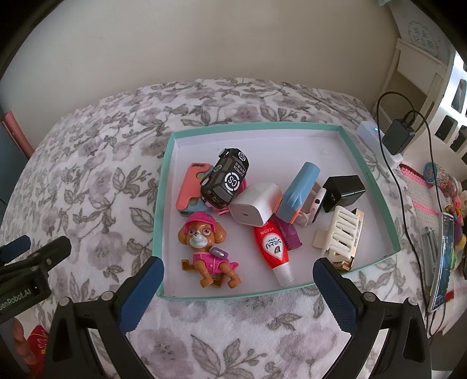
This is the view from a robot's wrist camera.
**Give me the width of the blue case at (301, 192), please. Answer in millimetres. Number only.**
19

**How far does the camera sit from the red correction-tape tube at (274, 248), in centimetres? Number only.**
17.3

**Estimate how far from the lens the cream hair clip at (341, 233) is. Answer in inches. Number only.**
5.9

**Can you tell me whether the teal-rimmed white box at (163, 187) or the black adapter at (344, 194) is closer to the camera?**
black adapter

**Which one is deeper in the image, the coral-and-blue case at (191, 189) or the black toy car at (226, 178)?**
coral-and-blue case

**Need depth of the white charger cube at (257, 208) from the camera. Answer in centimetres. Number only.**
16.2

